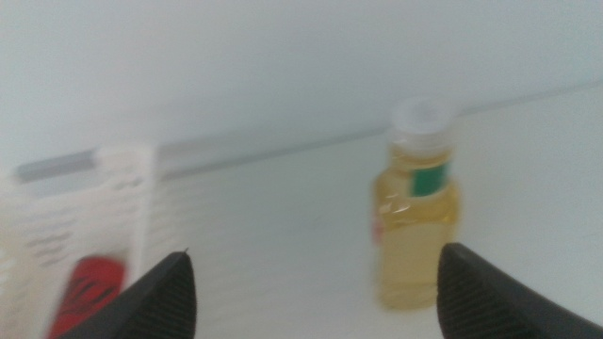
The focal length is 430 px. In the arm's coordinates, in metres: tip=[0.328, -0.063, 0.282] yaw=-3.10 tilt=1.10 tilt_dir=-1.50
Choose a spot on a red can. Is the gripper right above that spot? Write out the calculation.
Red can: at (89, 294)
Where the gripper would land: below the picture
Error right in the picture ≈ -0.218 m
Error up in the picture ≈ 0.125 m
Picture right, in the arm's axes = (cos(yaw), sin(yaw)) = (cos(-3.10), sin(-3.10)) = (-0.999, -0.042)
Picture up, in the arm's axes = (-sin(yaw), cos(yaw)) = (0.042, -0.999)
Move = error right × picture right + error up × picture up = -0.218 × (-0.999, -0.042) + 0.125 × (0.042, -0.999) = (0.223, -0.116) m
Goal = tip + move = (0.328, -0.063) + (0.223, -0.116) = (0.551, -0.179) m
Length of the move = √(0.223² + (-0.116)²) = 0.251 m
Lined up (within 0.02 m)? 0.251 ≥ 0.02, so no
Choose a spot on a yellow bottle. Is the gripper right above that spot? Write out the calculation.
Yellow bottle: at (414, 212)
Where the gripper would land: below the picture
Error right in the picture ≈ 0.065 m
Error up in the picture ≈ 0.123 m
Picture right, in the arm's axes = (cos(yaw), sin(yaw)) = (cos(-3.10), sin(-3.10)) = (-0.999, -0.042)
Picture up, in the arm's axes = (-sin(yaw), cos(yaw)) = (0.042, -0.999)
Move = error right × picture right + error up × picture up = 0.065 × (-0.999, -0.042) + 0.123 × (0.042, -0.999) = (-0.060, -0.126) m
Goal = tip + move = (0.328, -0.063) + (-0.060, -0.126) = (0.268, -0.189) m
Length of the move = √((-0.060)² + (-0.126)²) = 0.140 m
Lined up (within 0.02 m)? 0.140 ≥ 0.02, so no
